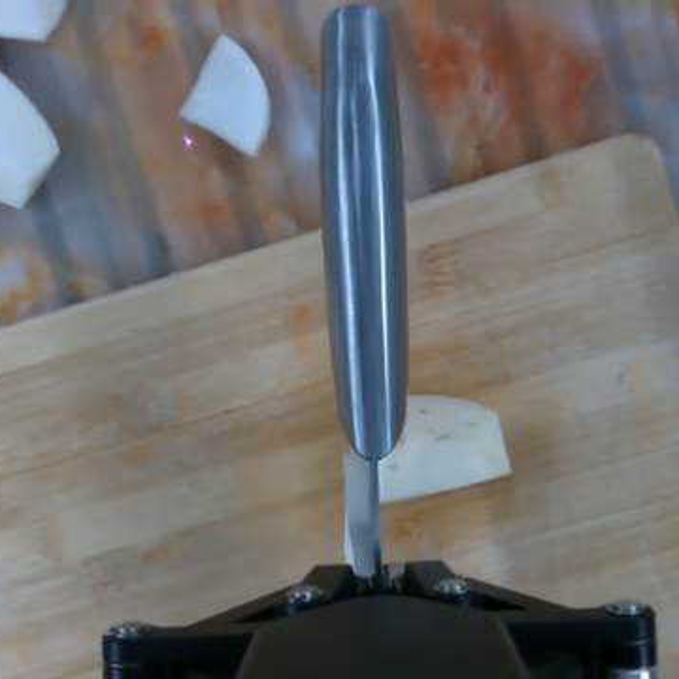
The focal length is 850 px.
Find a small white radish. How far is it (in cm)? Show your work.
Location: (225, 106)
Edges: (217, 134), (254, 64)
Apparent span = √((254 - 217)² + (134 - 64)²) = 79 px
Real span ≈ 3.1 cm
Distance = focal length · real span / apparent span = 850 · 3.1 / 79 = 33.4 cm
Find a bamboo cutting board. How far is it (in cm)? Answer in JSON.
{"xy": [108, 444], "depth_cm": 34.1}
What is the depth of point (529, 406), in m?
0.33
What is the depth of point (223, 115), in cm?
34.4
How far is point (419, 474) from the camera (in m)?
0.30
